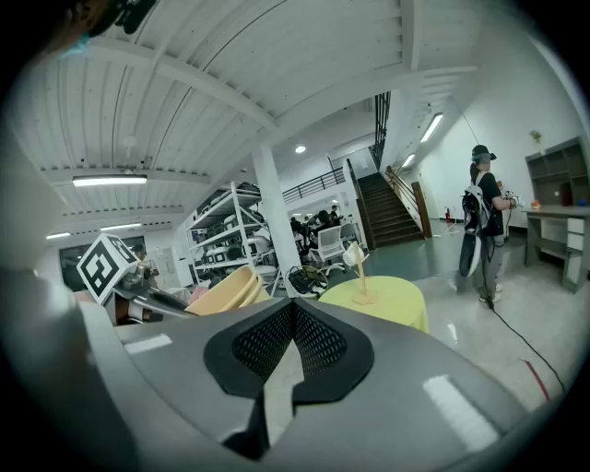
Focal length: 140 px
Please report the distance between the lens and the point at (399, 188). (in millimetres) 3613 millimetres
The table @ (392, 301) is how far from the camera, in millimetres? 579 millimetres
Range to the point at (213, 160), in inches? 87.4 inches
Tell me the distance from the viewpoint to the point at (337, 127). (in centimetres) 529.3 centimetres
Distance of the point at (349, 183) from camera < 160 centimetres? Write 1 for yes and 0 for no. 0
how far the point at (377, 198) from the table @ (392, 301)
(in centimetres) 461.6 centimetres
